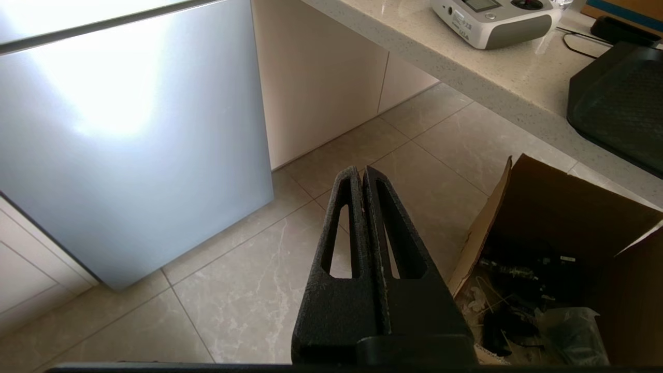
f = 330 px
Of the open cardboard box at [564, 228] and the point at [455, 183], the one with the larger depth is the point at [455, 183].
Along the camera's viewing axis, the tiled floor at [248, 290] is 114.1 centimetres out.
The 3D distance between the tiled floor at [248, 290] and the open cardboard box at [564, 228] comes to 110.2 centimetres.
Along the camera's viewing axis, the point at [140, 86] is 73.5 centimetres out.
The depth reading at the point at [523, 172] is 108.3 centimetres.
